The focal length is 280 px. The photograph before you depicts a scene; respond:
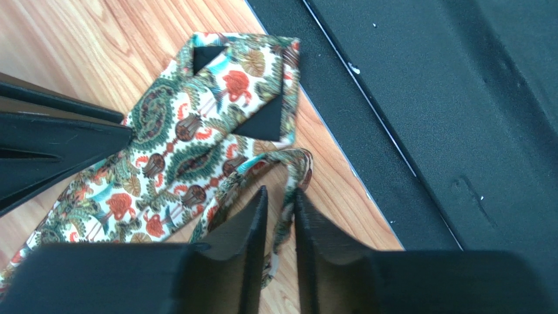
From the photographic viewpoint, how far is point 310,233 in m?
0.089

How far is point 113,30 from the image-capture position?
0.165 metres

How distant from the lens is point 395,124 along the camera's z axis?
14.8cm

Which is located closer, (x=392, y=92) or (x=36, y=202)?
(x=392, y=92)

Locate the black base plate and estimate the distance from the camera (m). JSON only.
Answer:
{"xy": [406, 98], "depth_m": 0.144}

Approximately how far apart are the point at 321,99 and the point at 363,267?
0.422ft

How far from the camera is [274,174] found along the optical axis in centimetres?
16.2

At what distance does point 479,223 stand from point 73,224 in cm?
24.5

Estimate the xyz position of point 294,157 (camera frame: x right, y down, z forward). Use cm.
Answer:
(0.6, -0.1, 15.1)

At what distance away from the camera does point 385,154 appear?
15.3cm

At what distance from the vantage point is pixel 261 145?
6.28 inches

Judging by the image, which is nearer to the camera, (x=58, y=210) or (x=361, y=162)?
(x=361, y=162)

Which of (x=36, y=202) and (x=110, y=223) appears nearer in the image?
(x=110, y=223)

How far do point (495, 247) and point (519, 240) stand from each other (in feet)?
0.038

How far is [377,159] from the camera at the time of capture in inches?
6.08

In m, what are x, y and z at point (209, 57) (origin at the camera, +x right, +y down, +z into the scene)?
(-0.041, -0.057, 0.158)

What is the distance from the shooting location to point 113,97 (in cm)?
17.4

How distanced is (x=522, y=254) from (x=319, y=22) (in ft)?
0.534
